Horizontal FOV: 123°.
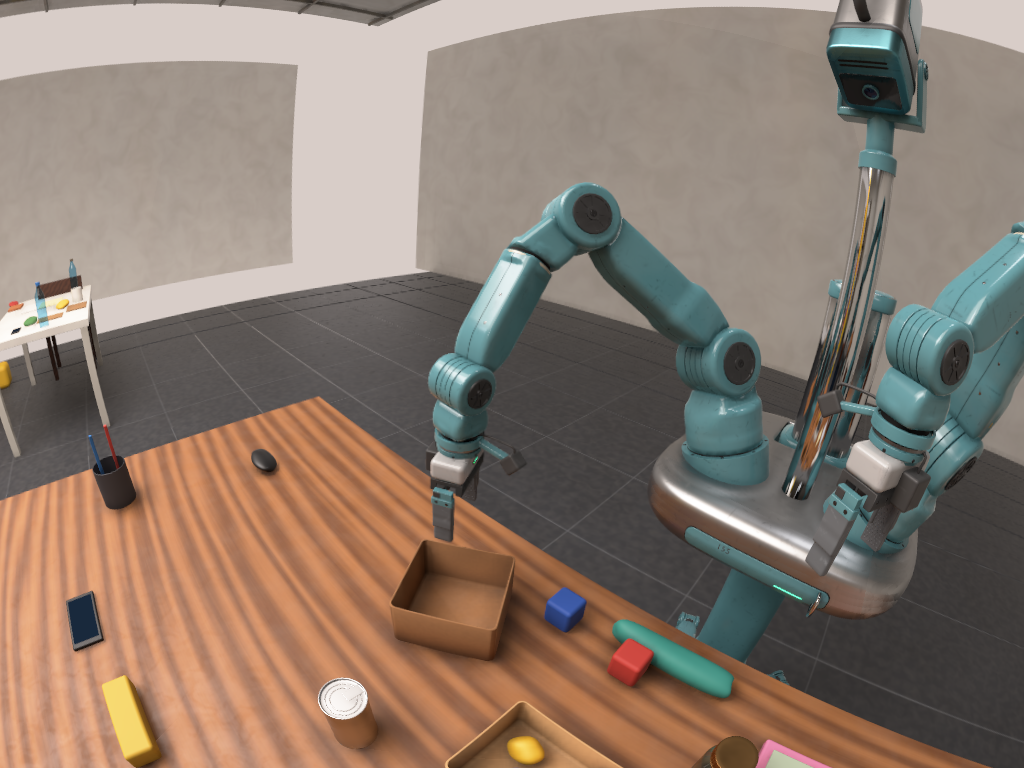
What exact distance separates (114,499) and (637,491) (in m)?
2.192

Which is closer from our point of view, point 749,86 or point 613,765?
point 613,765

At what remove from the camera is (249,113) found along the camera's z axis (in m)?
6.277

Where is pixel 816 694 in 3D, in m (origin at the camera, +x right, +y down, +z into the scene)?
(1.056, 1.077, 1.169)

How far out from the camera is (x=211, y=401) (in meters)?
2.837

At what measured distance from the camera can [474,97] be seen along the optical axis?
5.956m

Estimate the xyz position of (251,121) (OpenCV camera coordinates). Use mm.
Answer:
(-4390, -4423, 6365)

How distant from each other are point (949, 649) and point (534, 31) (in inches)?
276.61

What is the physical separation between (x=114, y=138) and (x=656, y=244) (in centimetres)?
788.0

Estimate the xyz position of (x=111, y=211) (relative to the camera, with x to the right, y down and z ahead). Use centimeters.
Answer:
(-612.7, -263.9, 514.8)

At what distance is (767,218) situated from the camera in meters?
3.965

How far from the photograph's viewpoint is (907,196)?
2962 millimetres

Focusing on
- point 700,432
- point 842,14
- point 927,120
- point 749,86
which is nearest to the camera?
point 842,14

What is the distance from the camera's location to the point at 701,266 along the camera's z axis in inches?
180.34

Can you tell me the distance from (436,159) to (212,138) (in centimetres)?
382.5

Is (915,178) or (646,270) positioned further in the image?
(915,178)

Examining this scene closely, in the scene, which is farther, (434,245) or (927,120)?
(434,245)

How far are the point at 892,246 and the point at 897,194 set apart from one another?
1.582 feet

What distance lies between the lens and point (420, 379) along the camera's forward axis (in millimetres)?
3449

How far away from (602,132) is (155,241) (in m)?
6.821

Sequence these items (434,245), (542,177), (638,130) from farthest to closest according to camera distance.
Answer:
(434,245)
(542,177)
(638,130)

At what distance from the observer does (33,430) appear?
2126 millimetres

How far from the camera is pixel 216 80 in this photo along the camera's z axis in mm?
5598
